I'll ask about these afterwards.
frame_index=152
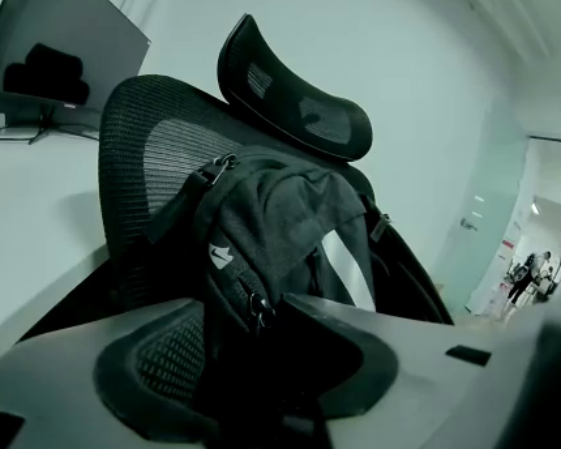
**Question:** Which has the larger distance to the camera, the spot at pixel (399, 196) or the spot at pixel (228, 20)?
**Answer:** The spot at pixel (399, 196).

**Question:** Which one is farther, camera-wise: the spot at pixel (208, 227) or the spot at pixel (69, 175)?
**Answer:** The spot at pixel (69, 175).

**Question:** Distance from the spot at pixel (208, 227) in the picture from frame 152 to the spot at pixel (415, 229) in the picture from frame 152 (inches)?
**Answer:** Around 67.3 inches.

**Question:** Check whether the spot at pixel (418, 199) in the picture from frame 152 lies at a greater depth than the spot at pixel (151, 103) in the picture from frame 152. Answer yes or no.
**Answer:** Yes.

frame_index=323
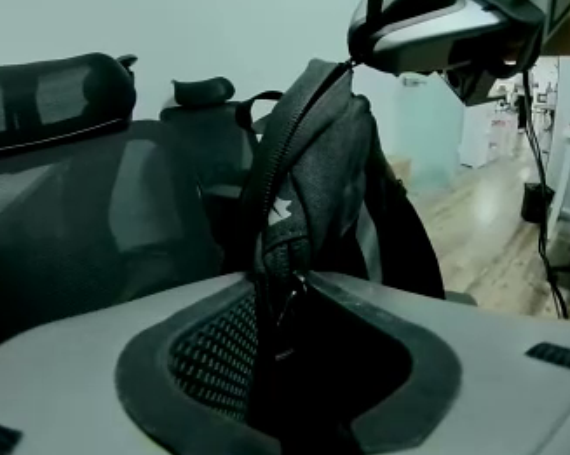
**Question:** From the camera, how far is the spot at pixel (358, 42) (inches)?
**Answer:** Around 5.3 inches.

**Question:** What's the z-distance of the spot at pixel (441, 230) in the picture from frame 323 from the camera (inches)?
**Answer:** Around 73.7 inches.

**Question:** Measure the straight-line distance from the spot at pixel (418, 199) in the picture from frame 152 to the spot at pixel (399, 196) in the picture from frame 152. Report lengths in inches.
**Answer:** Around 7.3 inches.

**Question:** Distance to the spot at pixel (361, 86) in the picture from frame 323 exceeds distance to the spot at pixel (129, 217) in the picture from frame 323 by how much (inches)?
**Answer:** Around 56.4 inches.

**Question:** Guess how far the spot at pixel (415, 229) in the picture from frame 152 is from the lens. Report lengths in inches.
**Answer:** Around 56.2 inches.

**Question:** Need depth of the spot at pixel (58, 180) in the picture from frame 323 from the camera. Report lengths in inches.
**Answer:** Around 12.0 inches.

